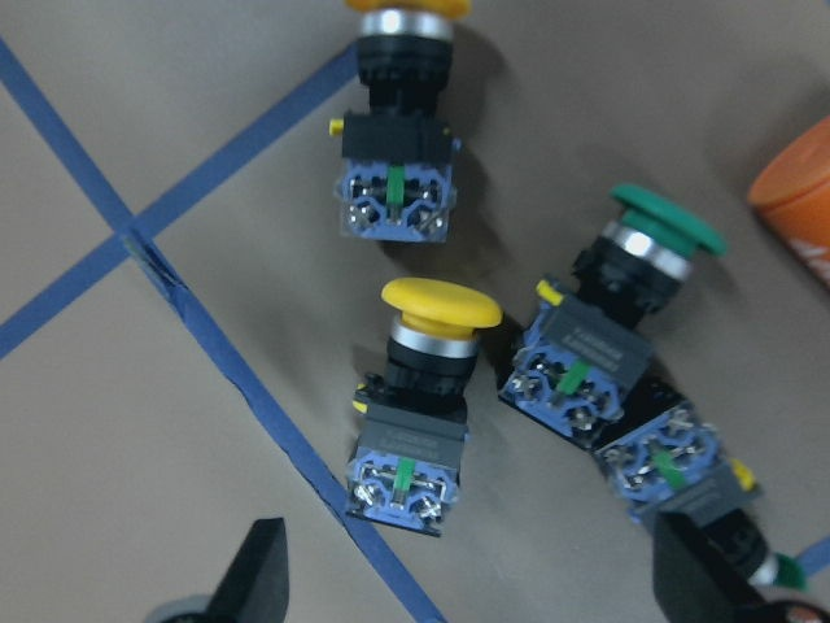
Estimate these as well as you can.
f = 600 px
Would a person facing the camera see the green-capped push button @ 652,214 to the left of the yellow mushroom-capped push button @ 436,308?
Answer:
yes
Which direction, left or right, should a viewer glance to move from the yellow mushroom-capped push button @ 436,308 over to the green-capped push button @ 652,214 in this picture?
Answer:
right
Sorting the yellow mushroom-capped push button @ 436,308 and the green-capped push button @ 652,214 by pixel row counted from the top, largest first, which ends up first in the list: the green-capped push button @ 652,214 or the yellow mushroom-capped push button @ 436,308?
Answer:
the yellow mushroom-capped push button
